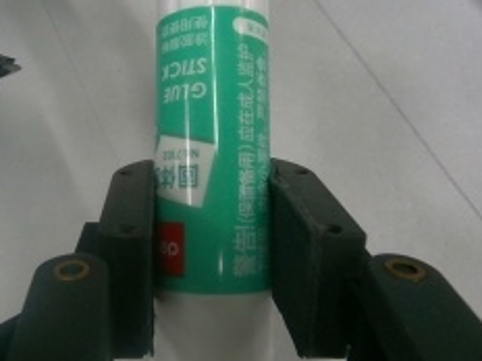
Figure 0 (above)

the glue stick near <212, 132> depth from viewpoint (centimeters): 7.4
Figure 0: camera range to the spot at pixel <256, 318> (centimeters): 7.7
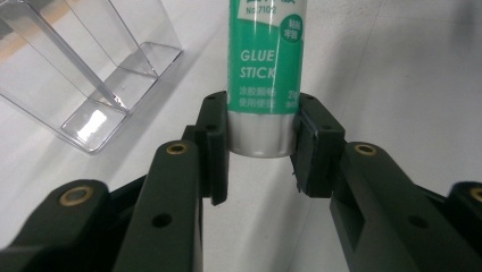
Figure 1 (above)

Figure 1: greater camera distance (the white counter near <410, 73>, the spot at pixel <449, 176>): white counter near <410, 73>
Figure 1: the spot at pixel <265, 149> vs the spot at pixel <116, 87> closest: spot at pixel <265, 149>
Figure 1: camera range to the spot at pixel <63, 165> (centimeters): 19.1
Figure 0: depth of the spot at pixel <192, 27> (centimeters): 7.5
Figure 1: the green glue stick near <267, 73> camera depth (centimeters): 8.6
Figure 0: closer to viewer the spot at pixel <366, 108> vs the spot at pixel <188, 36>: spot at pixel <188, 36>
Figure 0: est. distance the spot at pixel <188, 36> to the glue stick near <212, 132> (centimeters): 1.7
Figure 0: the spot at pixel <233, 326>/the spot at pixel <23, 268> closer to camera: spot at pixel <233, 326>
